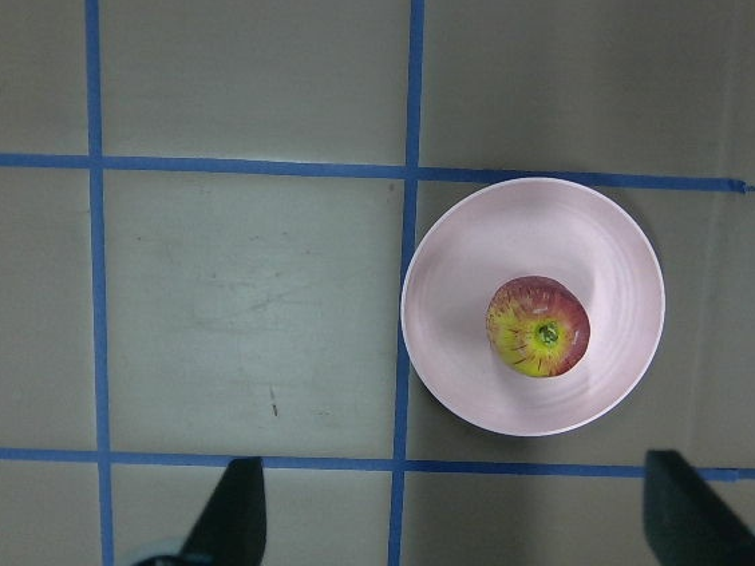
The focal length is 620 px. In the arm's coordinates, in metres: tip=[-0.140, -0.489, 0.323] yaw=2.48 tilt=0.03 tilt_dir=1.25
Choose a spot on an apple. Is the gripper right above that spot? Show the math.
Apple: pixel (538, 328)
Where the gripper would land: (413, 268)
Gap right in the picture ≈ 0.083 m
Gap up in the picture ≈ -0.035 m
Picture right, in the arm's axes = (cos(yaw), sin(yaw)) = (cos(2.48), sin(2.48)) = (-0.789, 0.614)
Picture up, in the arm's axes = (-sin(yaw), cos(yaw)) = (-0.614, -0.789)
Move = gap right × picture right + gap up × picture up = 0.083 × (-0.789, 0.614) + (-0.035) × (-0.614, -0.789) = (-0.044, 0.079) m
Goal = tip + move = (-0.140, -0.489) + (-0.044, 0.079) = (-0.184, -0.410) m
Distance to move = √((-0.044)² + 0.079²) = 0.090 m
Lined up (within 0.02 m)? 0.090 ≥ 0.02, so no
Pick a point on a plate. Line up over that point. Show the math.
Plate: pixel (553, 228)
Where the gripper would land: (413, 268)
Gap right in the picture ≈ 0.110 m
Gap up in the picture ≈ 0.027 m
Picture right, in the arm's axes = (cos(yaw), sin(yaw)) = (cos(2.48), sin(2.48)) = (-0.789, 0.614)
Picture up, in the arm's axes = (-sin(yaw), cos(yaw)) = (-0.614, -0.789)
Move = gap right × picture right + gap up × picture up = 0.110 × (-0.789, 0.614) + 0.027 × (-0.614, -0.789) = (-0.103, 0.046) m
Goal = tip + move = (-0.140, -0.489) + (-0.103, 0.046) = (-0.243, -0.443) m
Distance to move = √((-0.103)² + 0.046²) = 0.113 m
Already lined up (within 0.02 m)? 0.113 ≥ 0.02, so no
